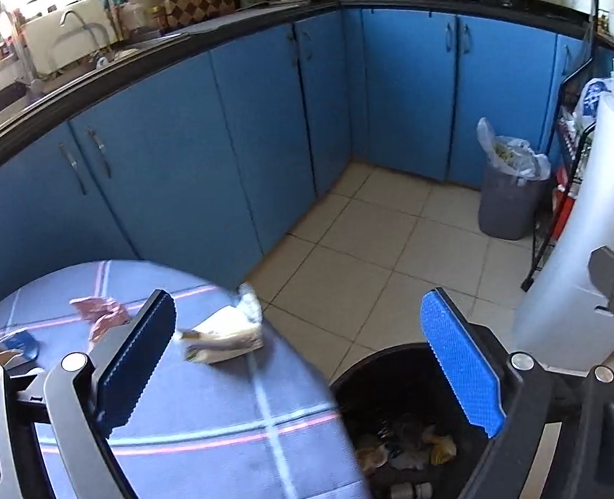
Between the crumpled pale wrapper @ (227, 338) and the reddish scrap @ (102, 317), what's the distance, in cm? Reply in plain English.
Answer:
The crumpled pale wrapper @ (227, 338) and the reddish scrap @ (102, 317) sit about 14.7 cm from each other.
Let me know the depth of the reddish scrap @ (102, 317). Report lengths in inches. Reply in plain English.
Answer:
The distance from the camera to the reddish scrap @ (102, 317) is 11.3 in.
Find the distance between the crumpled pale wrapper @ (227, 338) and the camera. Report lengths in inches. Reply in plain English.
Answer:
The estimated depth of the crumpled pale wrapper @ (227, 338) from the camera is 10.0 in.
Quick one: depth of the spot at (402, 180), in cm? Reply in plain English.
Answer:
The range from the camera to the spot at (402, 180) is 141.9 cm.
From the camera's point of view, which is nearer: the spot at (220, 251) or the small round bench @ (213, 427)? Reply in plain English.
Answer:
Between the spot at (220, 251) and the small round bench @ (213, 427), the one that comes first in depth is the small round bench @ (213, 427).
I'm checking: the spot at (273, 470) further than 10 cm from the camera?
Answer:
yes
